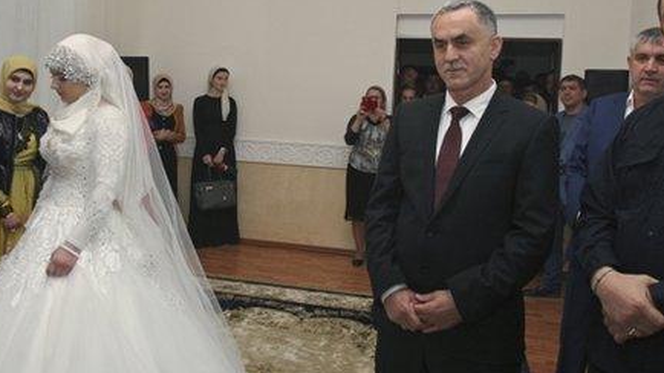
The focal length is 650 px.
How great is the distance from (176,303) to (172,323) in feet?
0.40

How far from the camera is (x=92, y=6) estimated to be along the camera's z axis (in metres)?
6.01

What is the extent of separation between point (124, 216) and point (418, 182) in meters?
1.12

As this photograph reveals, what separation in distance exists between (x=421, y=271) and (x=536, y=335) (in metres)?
2.65

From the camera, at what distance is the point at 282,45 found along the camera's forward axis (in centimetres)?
627

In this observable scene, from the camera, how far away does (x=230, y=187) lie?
607cm

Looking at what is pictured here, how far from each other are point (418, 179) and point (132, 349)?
103 centimetres

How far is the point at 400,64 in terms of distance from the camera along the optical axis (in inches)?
241

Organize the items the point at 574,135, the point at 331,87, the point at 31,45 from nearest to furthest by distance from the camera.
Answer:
the point at 574,135 → the point at 31,45 → the point at 331,87

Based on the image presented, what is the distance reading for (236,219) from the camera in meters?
6.40

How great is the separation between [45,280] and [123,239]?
29cm

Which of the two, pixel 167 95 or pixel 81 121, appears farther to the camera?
pixel 167 95

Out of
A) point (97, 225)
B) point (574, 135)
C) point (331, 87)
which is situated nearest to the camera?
point (97, 225)

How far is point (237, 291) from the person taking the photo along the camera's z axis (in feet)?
15.1

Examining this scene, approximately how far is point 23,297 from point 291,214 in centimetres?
437

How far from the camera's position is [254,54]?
250 inches

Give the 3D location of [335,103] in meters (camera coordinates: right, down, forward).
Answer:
(0.03, -0.79, 6.17)

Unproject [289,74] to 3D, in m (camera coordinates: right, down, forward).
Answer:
(-0.41, -1.08, 6.27)

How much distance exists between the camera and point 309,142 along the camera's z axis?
6271 mm

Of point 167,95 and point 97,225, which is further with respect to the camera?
point 167,95

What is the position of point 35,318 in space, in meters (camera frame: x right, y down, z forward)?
(-0.93, 0.42, 2.01)

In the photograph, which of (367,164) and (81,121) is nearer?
(81,121)

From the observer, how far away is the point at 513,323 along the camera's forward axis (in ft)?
5.71
